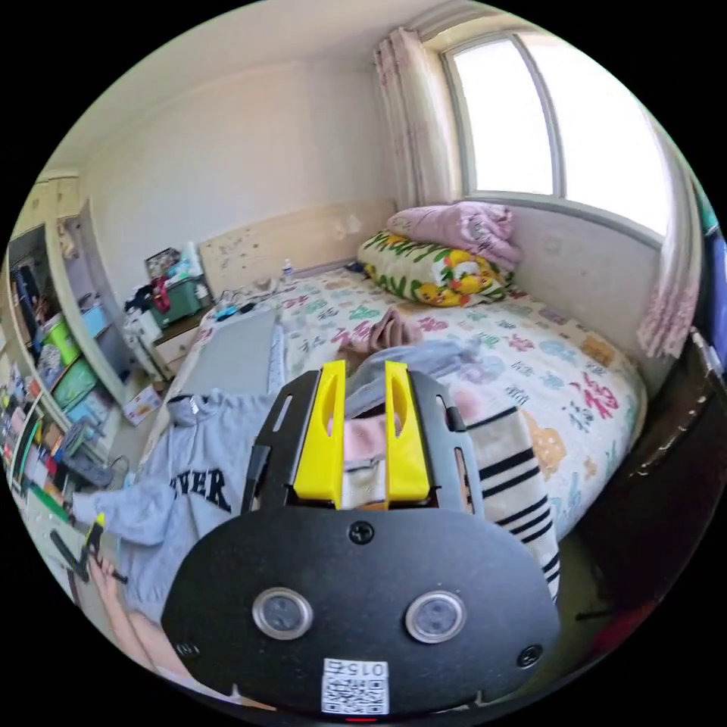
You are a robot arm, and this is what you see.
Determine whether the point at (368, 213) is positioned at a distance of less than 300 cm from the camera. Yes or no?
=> yes
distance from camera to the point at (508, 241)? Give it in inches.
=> 42.6 in
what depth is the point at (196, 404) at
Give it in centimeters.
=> 67.7 cm
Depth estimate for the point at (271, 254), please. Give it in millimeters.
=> 2053 mm
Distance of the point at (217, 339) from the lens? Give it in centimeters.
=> 126.8 cm
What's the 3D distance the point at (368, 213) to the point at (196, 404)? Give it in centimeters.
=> 264.2 cm
